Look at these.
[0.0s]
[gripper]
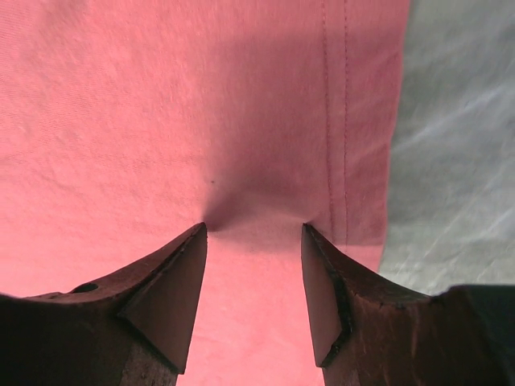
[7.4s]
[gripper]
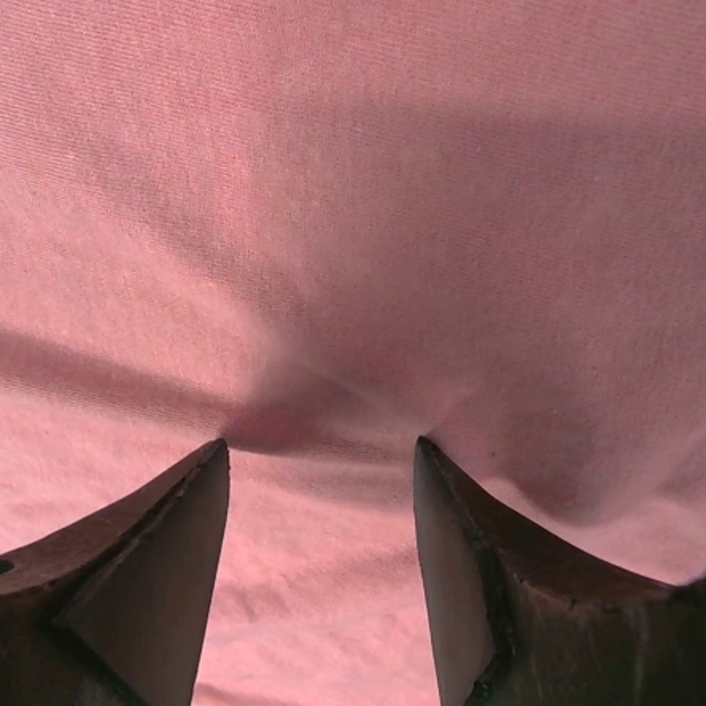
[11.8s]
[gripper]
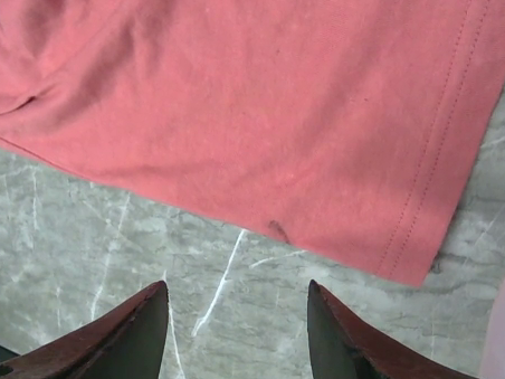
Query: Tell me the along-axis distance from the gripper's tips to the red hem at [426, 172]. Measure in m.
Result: 0.060 m
